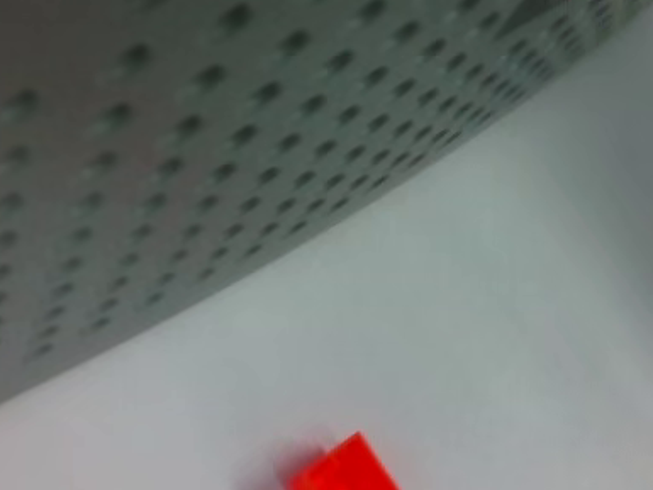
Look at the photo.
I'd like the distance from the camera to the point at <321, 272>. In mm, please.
Close to 234 millimetres.
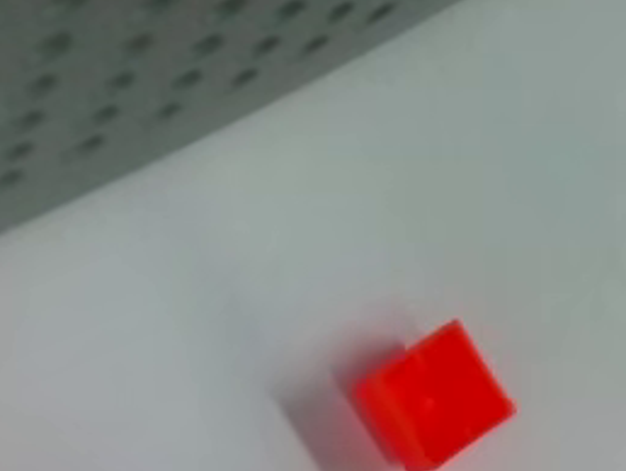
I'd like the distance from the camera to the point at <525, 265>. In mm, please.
Close to 226 millimetres.
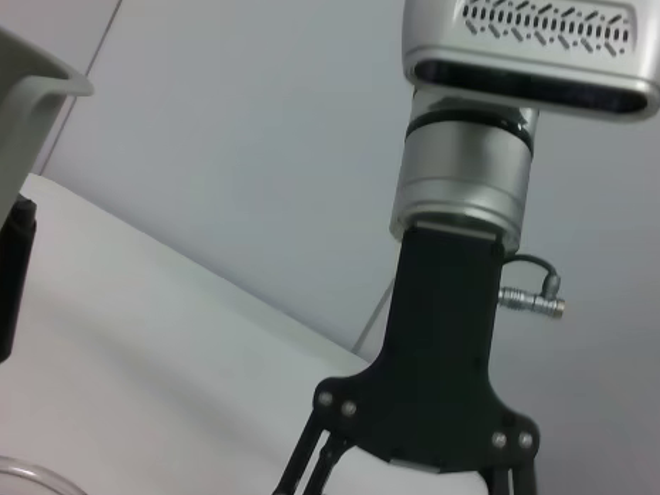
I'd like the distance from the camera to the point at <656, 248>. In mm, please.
Close to 836 millimetres.
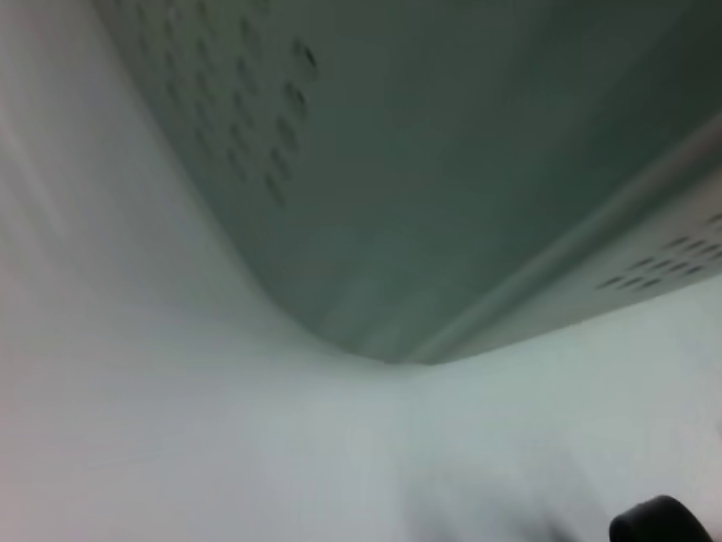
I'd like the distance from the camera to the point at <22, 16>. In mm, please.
Close to 218 millimetres.
